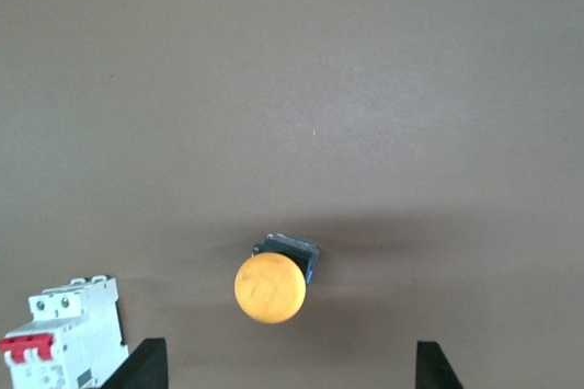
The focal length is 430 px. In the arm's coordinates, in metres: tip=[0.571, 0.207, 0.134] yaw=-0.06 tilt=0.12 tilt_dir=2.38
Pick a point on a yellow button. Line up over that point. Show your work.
Yellow button: at (270, 285)
Spot straight below the gripper: (325, 272)
Error right in the picture ≈ -0.024 m
Error up in the picture ≈ 0.010 m (measured parallel to the ground, though from here the point appears below the landing spot)
Picture right, in the arm's axes = (cos(yaw), sin(yaw)) = (cos(-0.06), sin(-0.06)) = (0.998, -0.060)
Picture up, in the arm's axes = (-sin(yaw), cos(yaw)) = (0.060, 0.998)
Move = error right * picture right + error up * picture up = -0.024 * (0.998, -0.060) + 0.010 * (0.060, 0.998) = (-0.023, 0.011) m
Goal = tip + move = (0.571, 0.207) + (-0.023, 0.011) = (0.548, 0.218) m
Length of the move = sqrt((-0.023)^2 + 0.011^2) = 0.025 m
Lined up before the move (within 0.02 m)? 0.025 >= 0.02, so no
